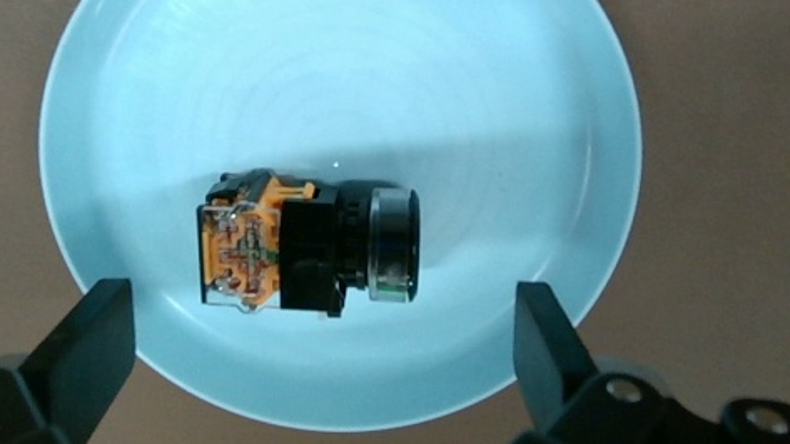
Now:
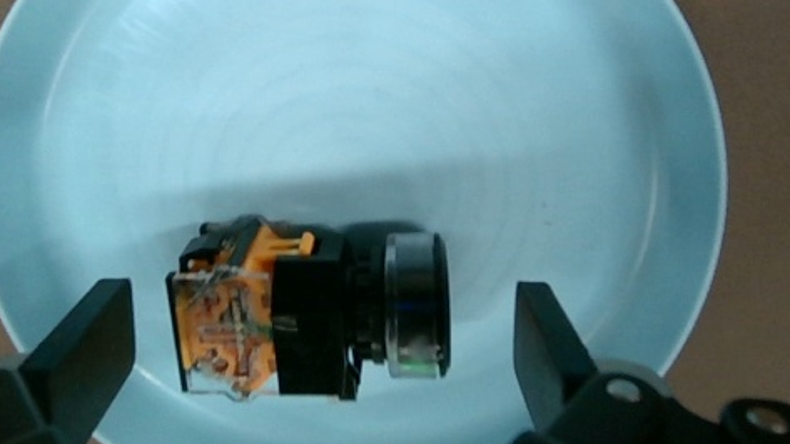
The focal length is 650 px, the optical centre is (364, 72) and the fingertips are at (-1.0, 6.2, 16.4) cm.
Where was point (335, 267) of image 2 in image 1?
[330, 209]
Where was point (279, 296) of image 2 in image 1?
[285, 229]
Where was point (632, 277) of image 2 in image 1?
[568, 235]
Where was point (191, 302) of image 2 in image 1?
[215, 230]
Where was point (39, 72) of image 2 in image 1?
[101, 43]
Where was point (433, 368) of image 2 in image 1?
[403, 293]
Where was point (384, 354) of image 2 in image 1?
[366, 281]
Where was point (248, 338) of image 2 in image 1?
[258, 261]
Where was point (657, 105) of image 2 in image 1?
[593, 103]
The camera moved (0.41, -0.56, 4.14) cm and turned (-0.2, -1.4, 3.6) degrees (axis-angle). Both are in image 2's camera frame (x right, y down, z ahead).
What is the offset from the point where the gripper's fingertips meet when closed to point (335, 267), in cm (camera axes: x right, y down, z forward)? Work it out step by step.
Same point in image 1: (330, 209)
Lens distortion: small
With the camera's turn undone = (330, 209) rotated by (0.2, 1.4, -3.6) degrees = (354, 208)
Shift in y = 208 - 267 = -59 px
Pixels from centre = 208 - 72 = 136 px
Depth = (focal length * move down - pixels from centre * move ahead) / shift = (650 * (-0.56) - 136 * 4.14) / (-59) = (-364 - 563.04) / (-59) = -927.04 / (-59) = 15.7 cm
Right of the camera = (x - centre x) * depth / focal length = (335 - 364) * 15.7 / 650 = -0.7 cm
Down from the camera = (y - centre y) * depth / focal length = (267 - 72) * 15.7 / 650 = 4.7 cm
From the fingertips = (right, down, depth) - fingertips = (-0.7, 4.7, 15.7) - (-1.0, 6.2, 16.4) = (0.3, -1.5, -0.7) cm
Is that point where the fingertips would close? maybe
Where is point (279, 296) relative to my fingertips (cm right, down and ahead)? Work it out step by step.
Same point in image 1: (285, 229)
Lens distortion: small
With the camera's turn undone = (285, 229) rotated by (0.2, 1.4, -3.6) degrees = (311, 230)
Shift in y = 230 - 296 = -66 px
Pixels from centre = 230 - 72 = 158 px
Depth = (focal length * move down - pixels from centre * move ahead) / shift = (650 * (-0.56) - 158 * 4.14) / (-66) = (-364 - 654.12) / (-66) = -1018.12 / (-66) = 15.4 cm
Right of the camera = (x - centre x) * depth / focal length = (279 - 364) * 15.4 / 650 = -2.0 cm
Down from the camera = (y - centre y) * depth / focal length = (296 - 72) * 15.4 / 650 = 5.3 cm
From the fingertips = (right, down, depth) - fingertips = (-2.0, 5.3, 15.4) - (-1.0, 6.2, 16.4) = (-1.0, -0.9, -1.0) cm
Is that point where the fingertips would close? yes
